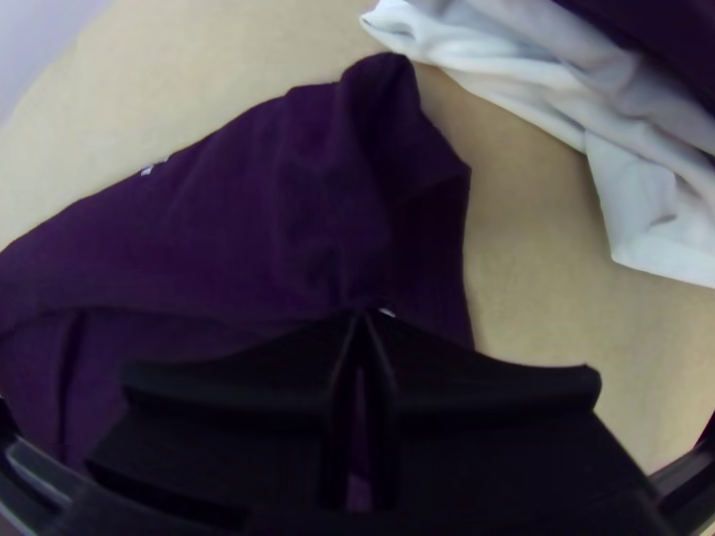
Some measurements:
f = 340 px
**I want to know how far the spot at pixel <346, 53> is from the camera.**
approx. 14.9cm

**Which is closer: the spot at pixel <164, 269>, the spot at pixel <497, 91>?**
the spot at pixel <497, 91>

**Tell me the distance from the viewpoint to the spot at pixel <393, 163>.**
approx. 11.9cm

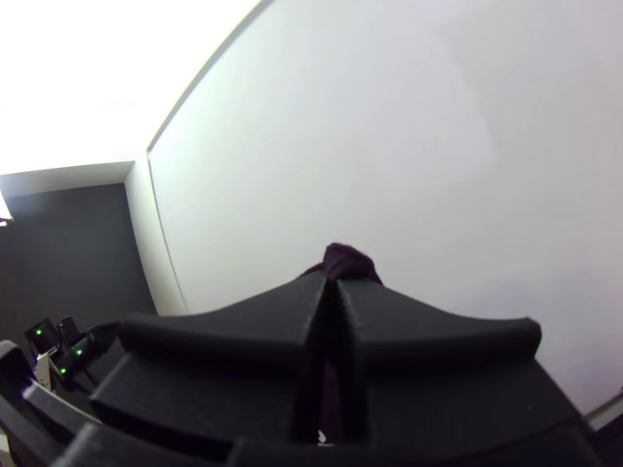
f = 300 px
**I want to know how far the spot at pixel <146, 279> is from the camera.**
approx. 163.6cm

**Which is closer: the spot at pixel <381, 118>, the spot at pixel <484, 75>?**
the spot at pixel <484, 75>

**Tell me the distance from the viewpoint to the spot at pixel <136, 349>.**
approx. 4.1cm

